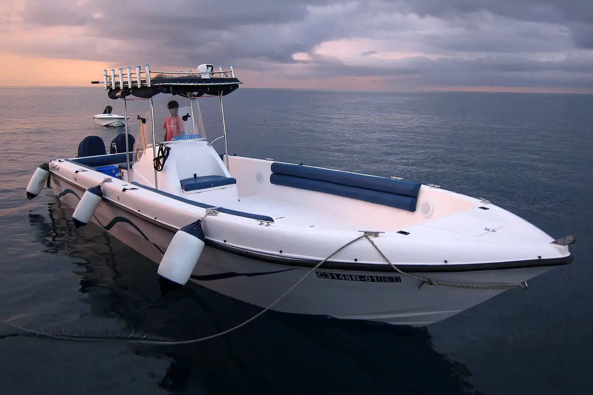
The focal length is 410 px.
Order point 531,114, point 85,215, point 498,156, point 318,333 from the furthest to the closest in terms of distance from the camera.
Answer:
point 531,114
point 498,156
point 85,215
point 318,333

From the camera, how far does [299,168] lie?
26.8ft

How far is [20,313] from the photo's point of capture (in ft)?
19.9

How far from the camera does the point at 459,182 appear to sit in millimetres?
14789

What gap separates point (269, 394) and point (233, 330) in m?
1.29

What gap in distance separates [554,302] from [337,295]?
4087mm

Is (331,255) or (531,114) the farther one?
(531,114)

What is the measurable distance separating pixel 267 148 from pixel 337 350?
60.2 feet

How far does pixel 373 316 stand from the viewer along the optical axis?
16.5 ft

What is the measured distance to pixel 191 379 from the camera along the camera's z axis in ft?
15.6

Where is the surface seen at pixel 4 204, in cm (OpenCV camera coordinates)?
(-823, 18, 1152)

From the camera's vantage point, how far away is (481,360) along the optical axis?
17.1ft

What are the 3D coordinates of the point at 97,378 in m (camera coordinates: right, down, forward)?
(-2.30, 2.10, 4.75)

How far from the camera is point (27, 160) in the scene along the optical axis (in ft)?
59.1

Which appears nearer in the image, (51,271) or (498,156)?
(51,271)

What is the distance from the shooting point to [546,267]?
4.10 meters

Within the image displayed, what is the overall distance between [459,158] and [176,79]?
52.5ft

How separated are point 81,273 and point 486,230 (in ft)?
22.2

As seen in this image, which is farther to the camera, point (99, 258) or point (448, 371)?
point (99, 258)

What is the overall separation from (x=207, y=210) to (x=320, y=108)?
63.1m

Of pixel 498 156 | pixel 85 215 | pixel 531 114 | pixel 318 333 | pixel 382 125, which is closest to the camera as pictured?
pixel 318 333

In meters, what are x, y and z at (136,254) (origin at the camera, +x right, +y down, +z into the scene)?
(-3.13, 1.11, 8.04)

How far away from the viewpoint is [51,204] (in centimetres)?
1174
